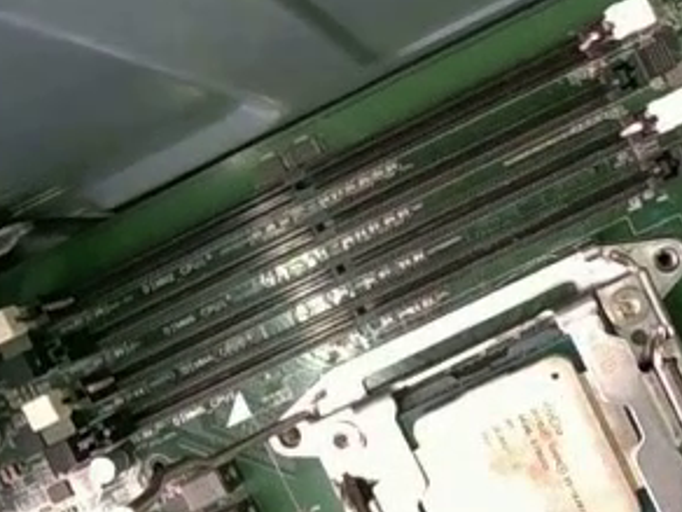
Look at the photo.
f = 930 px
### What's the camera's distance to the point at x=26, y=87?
5.0 inches

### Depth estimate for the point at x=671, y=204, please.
7.6 inches

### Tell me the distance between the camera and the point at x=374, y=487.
8.2 inches

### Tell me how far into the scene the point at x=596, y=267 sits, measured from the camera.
7.7 inches

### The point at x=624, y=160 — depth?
7.6 inches

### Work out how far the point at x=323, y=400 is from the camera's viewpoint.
8.4 inches

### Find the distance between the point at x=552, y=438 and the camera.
7.7 inches

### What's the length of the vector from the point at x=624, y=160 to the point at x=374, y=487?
3.6 inches

